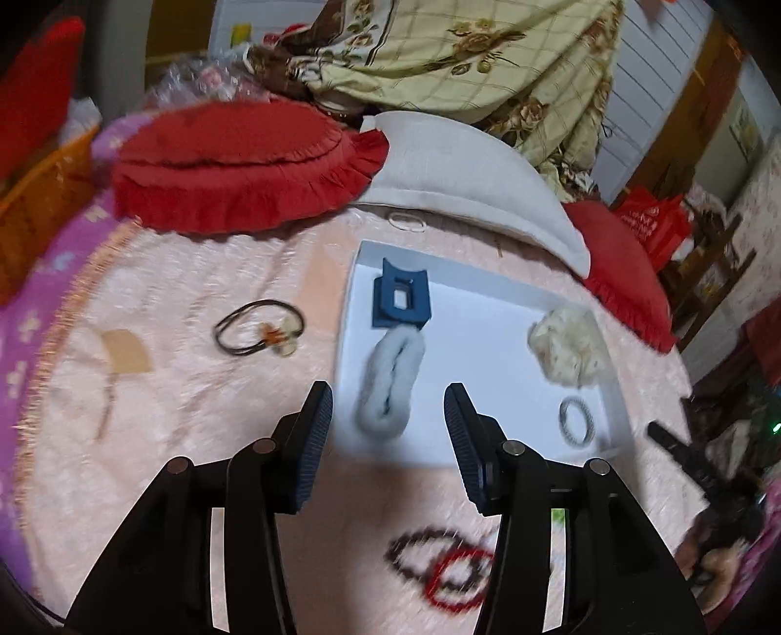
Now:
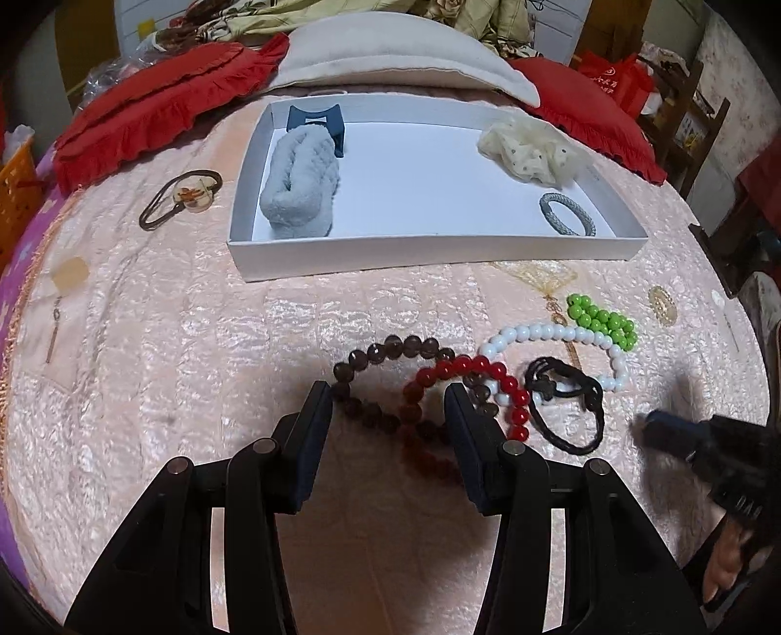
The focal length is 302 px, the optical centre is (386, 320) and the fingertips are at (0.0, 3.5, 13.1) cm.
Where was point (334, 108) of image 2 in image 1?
[421, 272]
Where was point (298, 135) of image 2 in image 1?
[400, 340]
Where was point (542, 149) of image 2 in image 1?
[579, 356]
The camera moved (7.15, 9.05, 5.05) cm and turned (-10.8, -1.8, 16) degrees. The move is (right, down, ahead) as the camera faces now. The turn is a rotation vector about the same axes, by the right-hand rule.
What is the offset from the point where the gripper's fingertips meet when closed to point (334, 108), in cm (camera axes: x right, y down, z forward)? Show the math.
Same point in image 1: (421, 272)
Lens distortion: too large to triangulate
Depth ≈ 22.8 cm
Right of the camera ≈ -4.9 cm
Down from the camera ≈ -19.8 cm
Offset = (right, down, depth) - fingertips = (-4.9, -19.8, 22.8) - (0.0, 3.5, 13.1) = (-4.9, -23.3, 9.7) cm
Would the fingertips close on that exact spot? no
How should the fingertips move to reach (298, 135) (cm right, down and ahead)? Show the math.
Same point in image 1: (400, 340)
Lens distortion: too large to triangulate
Depth ≈ 16.1 cm
Right of the camera ≈ -5.7 cm
Down from the camera ≈ -11.9 cm
Offset = (right, down, depth) - fingertips = (-5.7, -11.9, 16.1) - (0.0, 3.5, 13.1) = (-5.7, -15.4, 3.0) cm
Would the fingertips close on that exact spot? no
